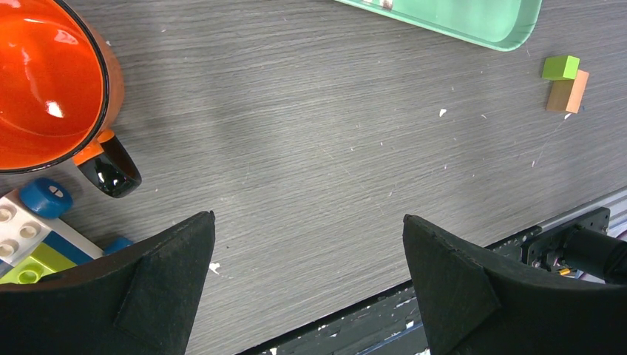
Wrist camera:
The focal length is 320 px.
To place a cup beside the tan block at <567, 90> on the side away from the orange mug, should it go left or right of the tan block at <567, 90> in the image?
right
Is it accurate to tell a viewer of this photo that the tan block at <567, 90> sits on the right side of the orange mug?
yes
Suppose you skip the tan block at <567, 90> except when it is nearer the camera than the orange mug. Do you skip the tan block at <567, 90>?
yes
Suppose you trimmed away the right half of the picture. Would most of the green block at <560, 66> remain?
no
